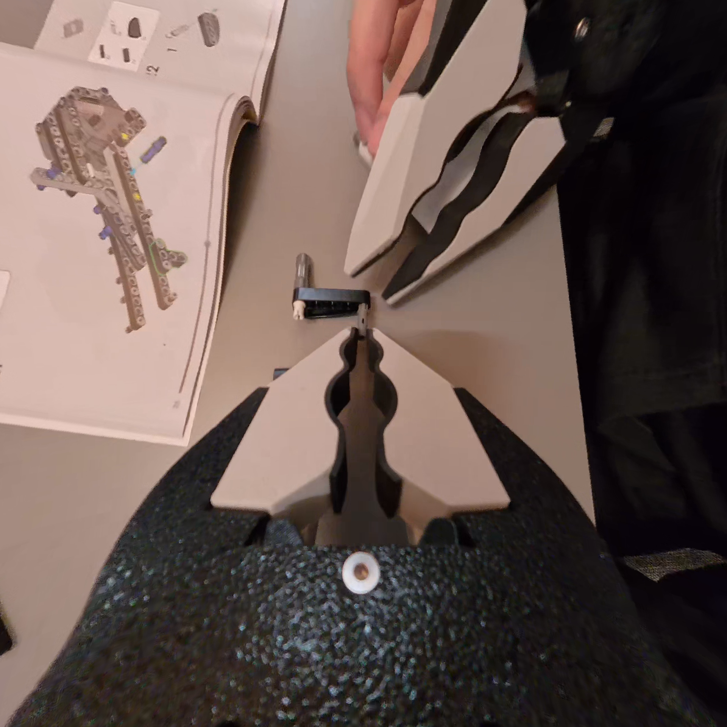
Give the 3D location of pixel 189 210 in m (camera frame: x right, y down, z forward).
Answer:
(-0.087, -0.077, 0.152)

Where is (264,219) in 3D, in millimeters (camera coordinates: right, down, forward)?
(-56, -81, 172)

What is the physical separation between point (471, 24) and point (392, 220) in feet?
0.194

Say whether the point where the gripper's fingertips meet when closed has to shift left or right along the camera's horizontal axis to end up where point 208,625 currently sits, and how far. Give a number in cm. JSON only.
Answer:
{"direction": "left", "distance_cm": 2.2}

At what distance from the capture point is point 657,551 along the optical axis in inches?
9.88

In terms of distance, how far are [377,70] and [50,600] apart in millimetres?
271

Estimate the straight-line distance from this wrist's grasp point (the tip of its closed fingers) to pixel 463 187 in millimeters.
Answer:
91

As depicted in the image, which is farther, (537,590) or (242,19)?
(242,19)

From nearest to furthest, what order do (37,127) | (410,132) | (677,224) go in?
(410,132) → (37,127) → (677,224)

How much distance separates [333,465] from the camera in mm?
72

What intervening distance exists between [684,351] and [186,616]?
0.241m

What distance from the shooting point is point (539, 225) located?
185 mm

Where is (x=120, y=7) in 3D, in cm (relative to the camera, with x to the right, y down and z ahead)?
(-14.6, -21.4, 18.3)

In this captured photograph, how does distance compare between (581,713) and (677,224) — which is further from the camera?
(677,224)

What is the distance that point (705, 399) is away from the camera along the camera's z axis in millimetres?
162

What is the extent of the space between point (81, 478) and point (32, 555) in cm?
3.7

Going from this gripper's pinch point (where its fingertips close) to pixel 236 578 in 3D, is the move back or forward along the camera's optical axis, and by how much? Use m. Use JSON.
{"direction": "back", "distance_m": 0.103}

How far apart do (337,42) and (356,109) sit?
0.103 meters

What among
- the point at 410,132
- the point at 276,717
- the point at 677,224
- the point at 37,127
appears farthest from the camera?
the point at 677,224

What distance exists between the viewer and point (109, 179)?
5.89 inches

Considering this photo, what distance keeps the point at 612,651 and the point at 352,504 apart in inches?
4.67

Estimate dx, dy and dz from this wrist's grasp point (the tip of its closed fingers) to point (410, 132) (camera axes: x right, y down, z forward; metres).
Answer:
(0.016, -0.065, -0.047)

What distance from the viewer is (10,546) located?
137 mm

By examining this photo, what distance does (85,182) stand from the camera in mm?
150

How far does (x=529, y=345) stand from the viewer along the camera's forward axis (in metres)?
0.173

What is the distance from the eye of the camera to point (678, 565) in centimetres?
25.0

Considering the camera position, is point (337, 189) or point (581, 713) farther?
point (337, 189)
